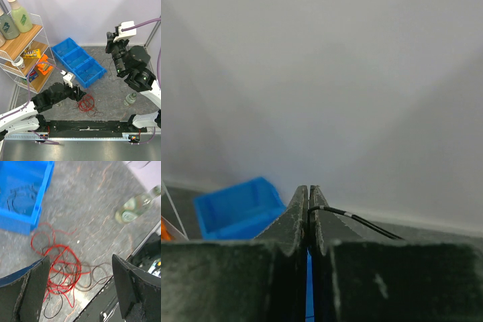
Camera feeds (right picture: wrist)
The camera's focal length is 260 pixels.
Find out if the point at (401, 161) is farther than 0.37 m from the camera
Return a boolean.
True

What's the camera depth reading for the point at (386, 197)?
0.797 m.

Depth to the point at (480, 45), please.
0.518 m.

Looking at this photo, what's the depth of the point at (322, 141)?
0.715 m.

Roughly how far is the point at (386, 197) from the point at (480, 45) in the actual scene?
0.450 m.

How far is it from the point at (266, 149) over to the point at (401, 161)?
0.383 m.

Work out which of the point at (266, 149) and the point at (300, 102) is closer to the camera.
The point at (300, 102).

